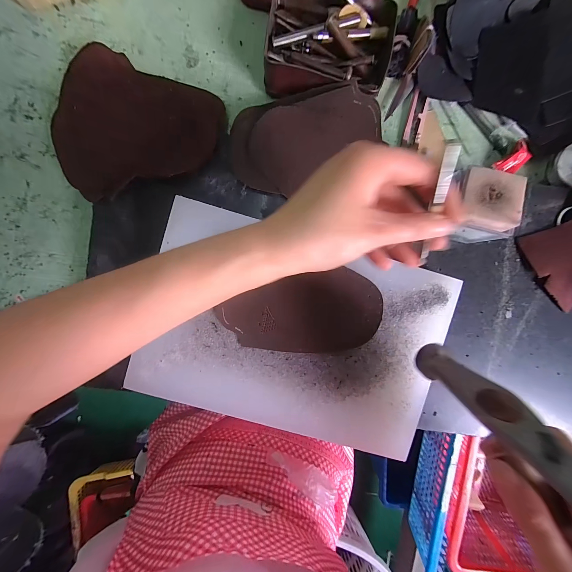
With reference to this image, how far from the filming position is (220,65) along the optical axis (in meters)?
0.283

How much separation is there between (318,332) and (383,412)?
10.8 cm

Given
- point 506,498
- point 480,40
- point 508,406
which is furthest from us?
point 480,40

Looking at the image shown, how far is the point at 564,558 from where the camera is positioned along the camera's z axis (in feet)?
0.446

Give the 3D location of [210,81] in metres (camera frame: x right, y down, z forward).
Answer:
(-0.088, -0.238, 0.283)

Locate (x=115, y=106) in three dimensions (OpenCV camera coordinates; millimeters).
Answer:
(-176, -185, 251)

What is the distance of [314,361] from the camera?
0.814 ft

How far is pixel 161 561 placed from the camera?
174 millimetres

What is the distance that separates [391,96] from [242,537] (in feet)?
1.520

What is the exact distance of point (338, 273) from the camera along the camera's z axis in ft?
0.792

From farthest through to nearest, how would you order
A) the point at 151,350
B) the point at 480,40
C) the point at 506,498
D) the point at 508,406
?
the point at 480,40
the point at 151,350
the point at 506,498
the point at 508,406

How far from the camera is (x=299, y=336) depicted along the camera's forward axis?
0.246 meters

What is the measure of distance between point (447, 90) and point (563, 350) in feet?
1.091

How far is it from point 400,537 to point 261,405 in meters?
1.039

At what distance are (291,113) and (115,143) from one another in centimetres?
18.4

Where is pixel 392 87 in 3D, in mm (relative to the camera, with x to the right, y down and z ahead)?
(126, -235, 288)

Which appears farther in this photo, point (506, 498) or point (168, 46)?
point (168, 46)

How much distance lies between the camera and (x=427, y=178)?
6.00 inches

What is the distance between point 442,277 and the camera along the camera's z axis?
0.246m

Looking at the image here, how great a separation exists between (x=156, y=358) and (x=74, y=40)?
372 mm

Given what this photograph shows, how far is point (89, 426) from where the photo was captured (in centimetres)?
102.3

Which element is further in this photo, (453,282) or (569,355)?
(569,355)

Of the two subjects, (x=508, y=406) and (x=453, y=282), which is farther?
(x=453, y=282)
